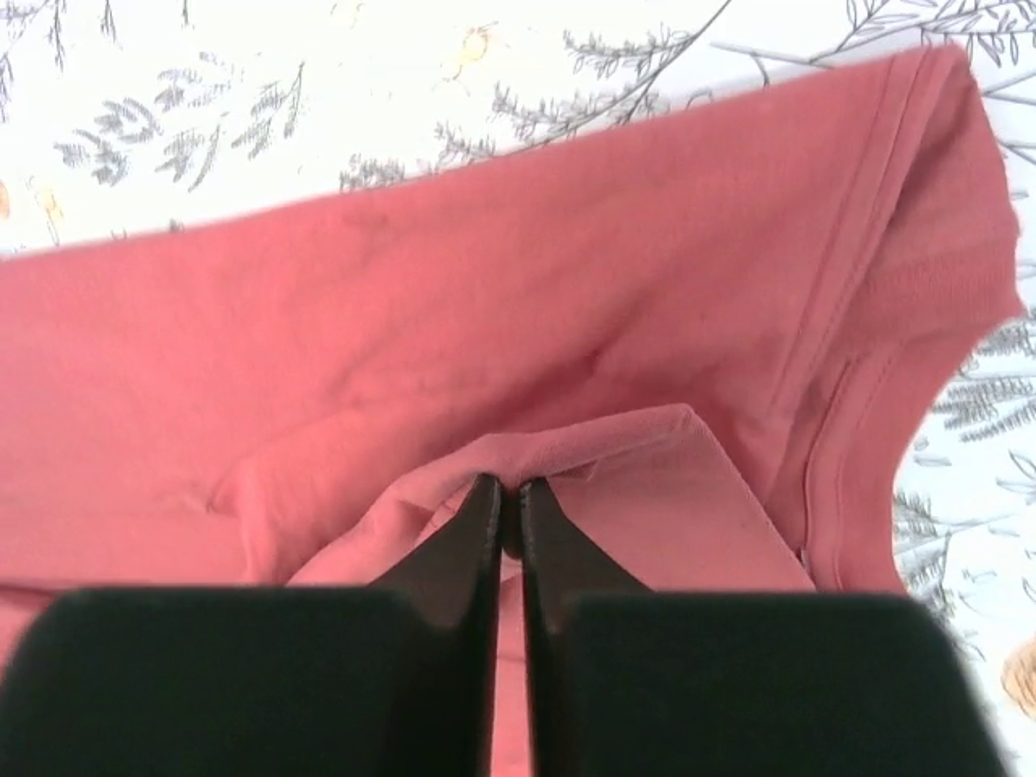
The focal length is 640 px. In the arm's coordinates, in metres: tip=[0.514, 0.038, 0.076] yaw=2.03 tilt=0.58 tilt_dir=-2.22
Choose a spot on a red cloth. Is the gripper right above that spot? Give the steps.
Red cloth: pixel (771, 266)
Where the gripper would land: (562, 400)
Error right in the picture ≈ 0.055 m
Error up in the picture ≈ 0.045 m
Picture right, in the arm's axes = (cos(yaw), sin(yaw)) = (cos(2.03), sin(2.03)) = (-0.443, 0.896)
Picture up, in the arm's axes = (-sin(yaw), cos(yaw)) = (-0.896, -0.443)
Move = error right * picture right + error up * picture up = 0.055 * (-0.443, 0.896) + 0.045 * (-0.896, -0.443) = (-0.065, 0.029) m
New position = tip + move = (0.514, 0.038) + (-0.065, 0.029) = (0.449, 0.067) m
Length of the move = sqrt((-0.065)^2 + 0.029^2) = 0.071 m
Lined up (within 0.02 m)? 0.071 >= 0.02, so no
